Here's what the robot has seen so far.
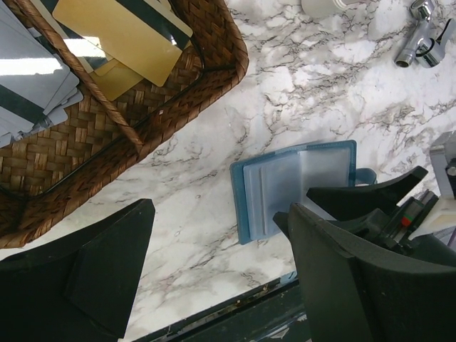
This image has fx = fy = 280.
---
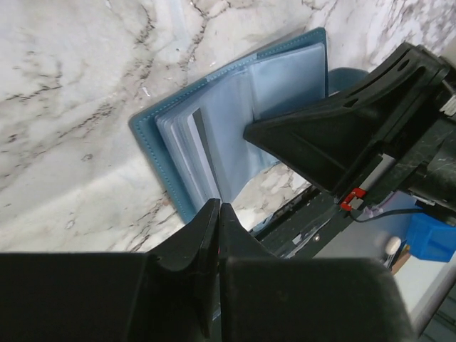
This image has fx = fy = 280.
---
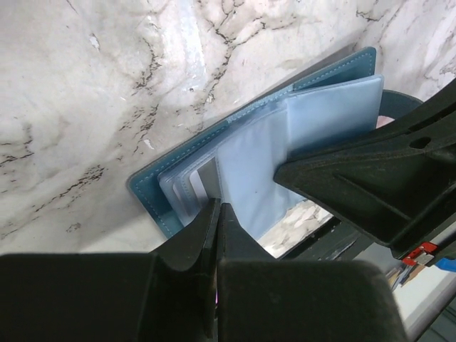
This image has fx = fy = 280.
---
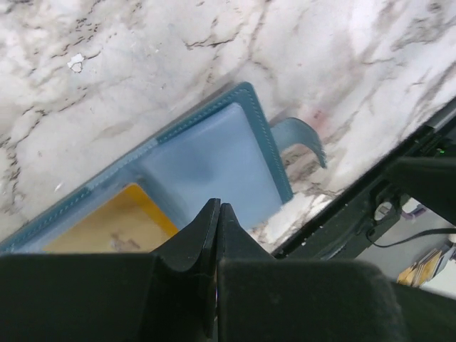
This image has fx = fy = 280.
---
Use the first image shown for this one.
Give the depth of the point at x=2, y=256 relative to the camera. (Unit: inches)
8.6 inches.
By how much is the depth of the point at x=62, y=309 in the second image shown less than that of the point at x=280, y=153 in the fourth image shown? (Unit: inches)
6.4 inches.
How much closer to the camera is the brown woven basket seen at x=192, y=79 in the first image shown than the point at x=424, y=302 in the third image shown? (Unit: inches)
76.6 inches.
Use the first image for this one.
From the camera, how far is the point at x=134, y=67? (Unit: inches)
8.5 inches.
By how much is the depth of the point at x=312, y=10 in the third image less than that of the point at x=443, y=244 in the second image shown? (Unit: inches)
24.3 inches.
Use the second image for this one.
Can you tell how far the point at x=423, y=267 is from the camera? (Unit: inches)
95.3 inches.
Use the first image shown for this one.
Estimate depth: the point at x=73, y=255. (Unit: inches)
3.0 inches.
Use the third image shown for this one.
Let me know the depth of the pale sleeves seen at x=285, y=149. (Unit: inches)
6.8 inches.
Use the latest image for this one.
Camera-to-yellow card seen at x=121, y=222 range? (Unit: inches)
5.8 inches.
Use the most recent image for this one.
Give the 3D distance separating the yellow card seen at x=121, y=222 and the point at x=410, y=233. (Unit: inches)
18.3 inches.
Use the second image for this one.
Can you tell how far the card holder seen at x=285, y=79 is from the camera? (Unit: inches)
8.4 inches.
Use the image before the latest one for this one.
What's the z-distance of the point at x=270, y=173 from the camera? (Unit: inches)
6.9 inches.
